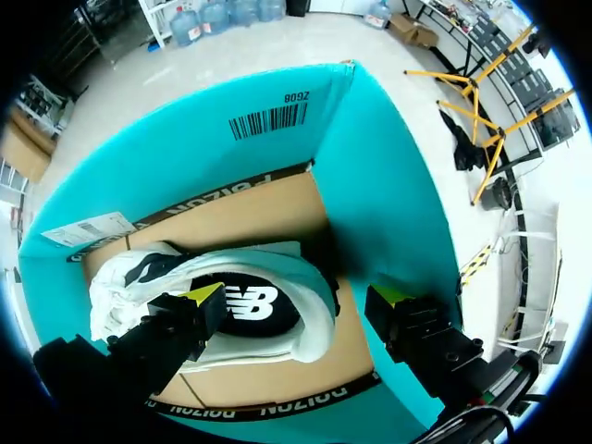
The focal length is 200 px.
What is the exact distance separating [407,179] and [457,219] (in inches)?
10.51

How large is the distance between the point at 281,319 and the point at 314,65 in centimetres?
17.1

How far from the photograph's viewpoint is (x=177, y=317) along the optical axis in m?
0.06

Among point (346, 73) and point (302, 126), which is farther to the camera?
point (302, 126)

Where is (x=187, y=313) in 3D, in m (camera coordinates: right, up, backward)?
(-0.046, -0.040, -0.066)

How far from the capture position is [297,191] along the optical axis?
0.21 metres

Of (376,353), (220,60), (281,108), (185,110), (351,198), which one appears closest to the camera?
(185,110)

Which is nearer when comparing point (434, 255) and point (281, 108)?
point (434, 255)

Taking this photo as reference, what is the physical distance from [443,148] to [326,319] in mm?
336

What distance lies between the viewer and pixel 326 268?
198 millimetres

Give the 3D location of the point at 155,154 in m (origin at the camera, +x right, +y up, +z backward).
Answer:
(-0.076, 0.034, -0.083)

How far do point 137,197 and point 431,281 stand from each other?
193 millimetres

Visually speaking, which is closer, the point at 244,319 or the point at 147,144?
the point at 147,144

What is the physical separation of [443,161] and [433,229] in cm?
28.0

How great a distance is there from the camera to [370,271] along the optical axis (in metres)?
0.14

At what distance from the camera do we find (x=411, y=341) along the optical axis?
53mm

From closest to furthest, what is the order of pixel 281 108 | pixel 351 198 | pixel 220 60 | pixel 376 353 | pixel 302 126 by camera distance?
pixel 281 108, pixel 302 126, pixel 351 198, pixel 376 353, pixel 220 60

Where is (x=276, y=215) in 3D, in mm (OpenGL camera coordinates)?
(-21, 2, -201)

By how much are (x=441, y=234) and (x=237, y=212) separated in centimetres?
18.2

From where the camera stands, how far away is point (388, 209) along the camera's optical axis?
9.3 centimetres

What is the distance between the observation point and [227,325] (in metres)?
0.14

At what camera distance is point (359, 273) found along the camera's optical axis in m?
0.16

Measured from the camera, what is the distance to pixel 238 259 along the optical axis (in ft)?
0.38
